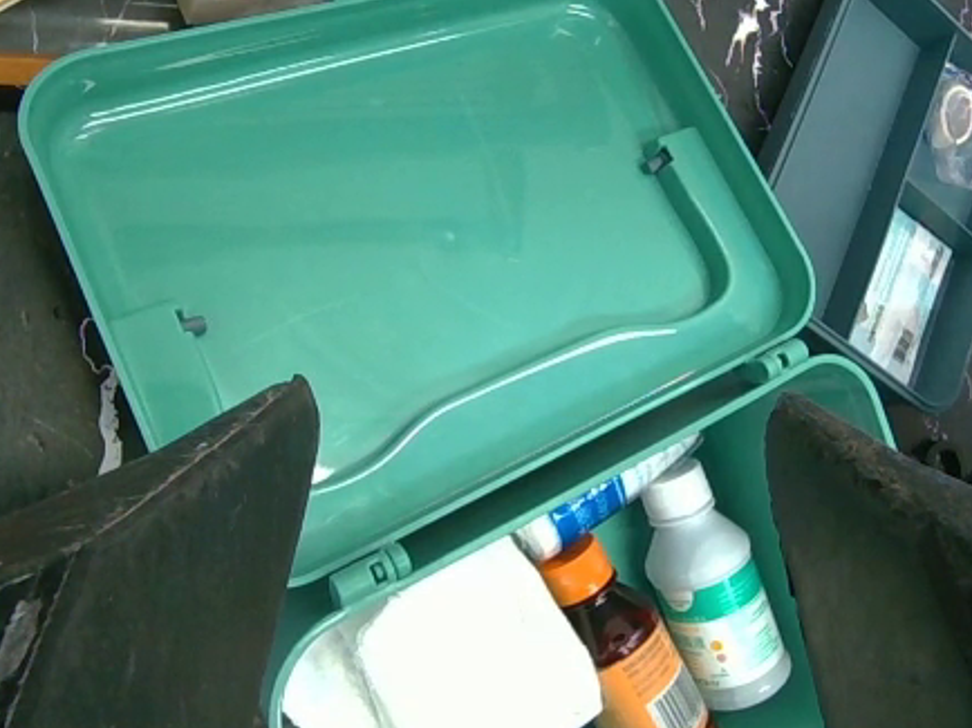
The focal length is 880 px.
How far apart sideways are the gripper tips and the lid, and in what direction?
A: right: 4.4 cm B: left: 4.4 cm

B

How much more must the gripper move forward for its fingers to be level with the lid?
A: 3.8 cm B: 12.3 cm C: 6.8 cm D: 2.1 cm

B

